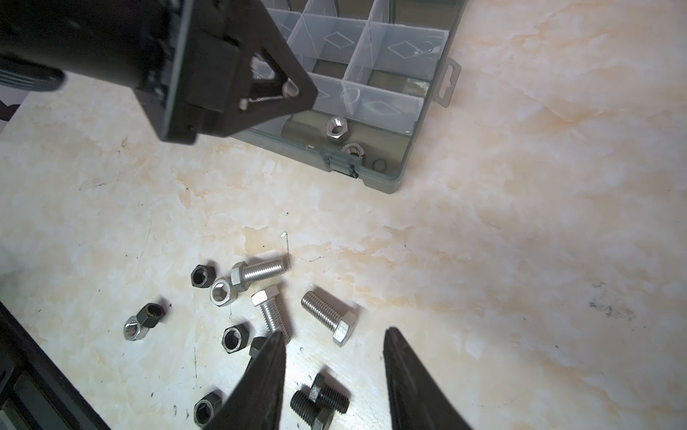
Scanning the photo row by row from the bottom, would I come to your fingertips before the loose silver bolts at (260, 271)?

Yes.

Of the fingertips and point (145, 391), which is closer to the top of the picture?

The fingertips are closer to the top edge than point (145, 391).

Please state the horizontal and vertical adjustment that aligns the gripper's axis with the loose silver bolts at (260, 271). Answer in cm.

Shift 6.9 cm to the left and 7.1 cm down.

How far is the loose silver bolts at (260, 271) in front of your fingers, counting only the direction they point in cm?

About 11.9 cm, forward only.

